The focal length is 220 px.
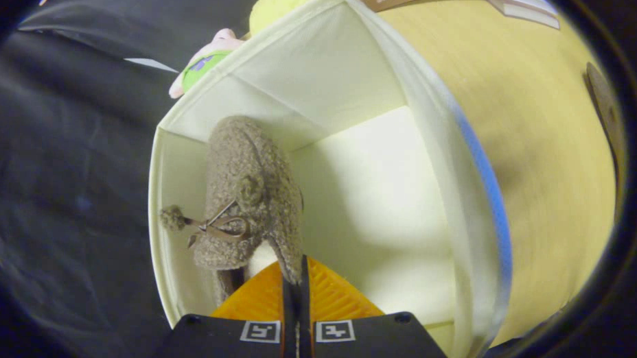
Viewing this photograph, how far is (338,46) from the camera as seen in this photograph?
0.124 metres

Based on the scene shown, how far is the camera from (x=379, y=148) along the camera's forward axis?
220 millimetres

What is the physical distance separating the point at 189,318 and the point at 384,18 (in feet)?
1.412

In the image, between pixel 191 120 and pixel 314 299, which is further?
pixel 191 120

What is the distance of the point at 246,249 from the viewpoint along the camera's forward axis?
0.119 meters

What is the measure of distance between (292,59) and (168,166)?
5.60 inches

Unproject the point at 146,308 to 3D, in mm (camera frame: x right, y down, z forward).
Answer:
(-399, 364, 326)

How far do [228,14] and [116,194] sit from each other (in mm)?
713

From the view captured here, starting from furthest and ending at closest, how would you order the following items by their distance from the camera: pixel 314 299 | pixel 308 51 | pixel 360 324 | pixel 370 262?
pixel 370 262 → pixel 308 51 → pixel 314 299 → pixel 360 324

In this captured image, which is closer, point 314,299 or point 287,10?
point 314,299

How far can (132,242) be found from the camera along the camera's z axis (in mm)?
389

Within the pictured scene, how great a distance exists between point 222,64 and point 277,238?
13.3 centimetres

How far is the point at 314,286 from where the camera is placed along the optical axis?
4.18 inches

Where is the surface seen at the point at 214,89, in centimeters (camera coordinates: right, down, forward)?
(-7.5, -7.6, 14.1)

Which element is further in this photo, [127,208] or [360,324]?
[127,208]

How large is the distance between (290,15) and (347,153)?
0.542 ft

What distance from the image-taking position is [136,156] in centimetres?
47.6

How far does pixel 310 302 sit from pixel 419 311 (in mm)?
155

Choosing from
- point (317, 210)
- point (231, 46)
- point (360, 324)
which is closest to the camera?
point (360, 324)

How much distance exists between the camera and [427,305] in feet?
0.549

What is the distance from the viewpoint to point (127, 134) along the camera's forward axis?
460mm

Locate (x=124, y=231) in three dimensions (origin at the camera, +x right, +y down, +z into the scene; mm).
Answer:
(-466, 152, 381)

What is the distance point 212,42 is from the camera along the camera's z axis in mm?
351
